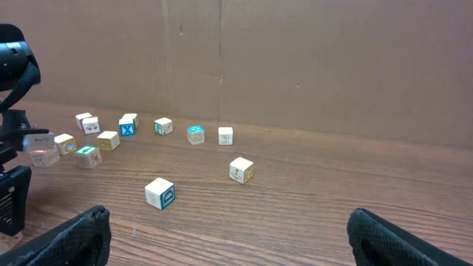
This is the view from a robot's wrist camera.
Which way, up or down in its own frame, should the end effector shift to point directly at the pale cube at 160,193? down
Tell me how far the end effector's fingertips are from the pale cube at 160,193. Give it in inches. 10.6 in
